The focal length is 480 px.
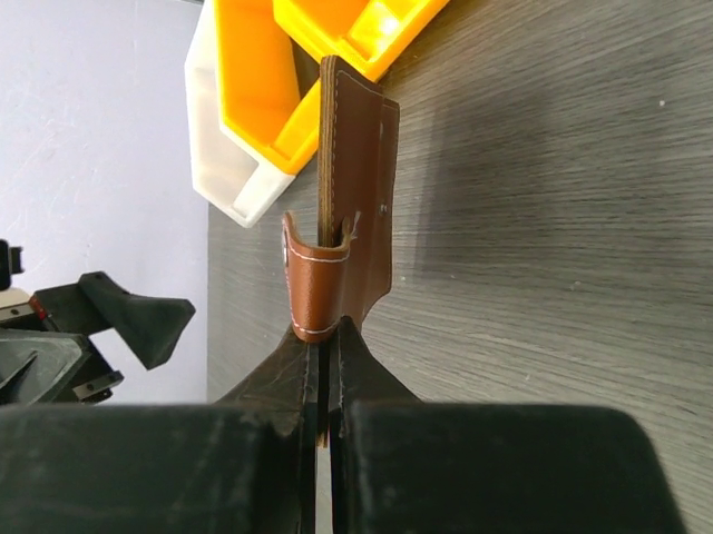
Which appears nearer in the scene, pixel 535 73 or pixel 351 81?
pixel 351 81

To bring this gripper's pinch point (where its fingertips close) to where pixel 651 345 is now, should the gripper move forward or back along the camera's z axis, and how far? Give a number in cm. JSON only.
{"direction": "forward", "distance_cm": 2.3}

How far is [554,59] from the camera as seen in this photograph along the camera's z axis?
205mm

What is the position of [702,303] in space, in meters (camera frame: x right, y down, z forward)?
(0.111, 0.012, 0.159)

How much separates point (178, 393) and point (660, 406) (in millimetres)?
774

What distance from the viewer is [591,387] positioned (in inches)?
7.56

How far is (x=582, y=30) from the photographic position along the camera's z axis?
0.638 ft

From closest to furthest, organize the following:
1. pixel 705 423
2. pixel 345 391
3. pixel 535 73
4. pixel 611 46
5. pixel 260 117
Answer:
1. pixel 345 391
2. pixel 705 423
3. pixel 611 46
4. pixel 535 73
5. pixel 260 117

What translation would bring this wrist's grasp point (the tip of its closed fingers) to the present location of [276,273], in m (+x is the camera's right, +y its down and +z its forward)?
(-0.072, -0.011, 0.337)

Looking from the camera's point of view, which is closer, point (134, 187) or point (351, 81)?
point (351, 81)

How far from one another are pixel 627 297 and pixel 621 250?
0.057 ft

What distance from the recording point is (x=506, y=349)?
0.750 feet

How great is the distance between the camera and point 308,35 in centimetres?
26.8

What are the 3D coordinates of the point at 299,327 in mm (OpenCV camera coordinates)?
(-14, 14, 114)

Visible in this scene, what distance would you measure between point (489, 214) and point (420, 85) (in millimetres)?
97

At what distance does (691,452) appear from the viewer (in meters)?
0.16

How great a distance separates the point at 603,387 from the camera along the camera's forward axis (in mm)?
188

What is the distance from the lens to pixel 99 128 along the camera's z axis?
71.4cm

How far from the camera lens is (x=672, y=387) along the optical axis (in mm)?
166

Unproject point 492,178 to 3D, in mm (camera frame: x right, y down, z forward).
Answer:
(66, -43, 236)

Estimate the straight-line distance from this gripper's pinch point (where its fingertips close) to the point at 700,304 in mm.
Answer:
121

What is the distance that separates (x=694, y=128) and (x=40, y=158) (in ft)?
2.56

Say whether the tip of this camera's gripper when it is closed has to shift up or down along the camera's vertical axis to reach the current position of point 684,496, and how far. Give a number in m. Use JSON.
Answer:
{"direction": "down", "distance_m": 0.059}

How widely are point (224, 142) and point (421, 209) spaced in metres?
0.27

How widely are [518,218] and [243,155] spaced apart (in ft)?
1.08

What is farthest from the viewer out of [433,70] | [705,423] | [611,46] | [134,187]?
[134,187]

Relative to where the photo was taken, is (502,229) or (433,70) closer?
(502,229)
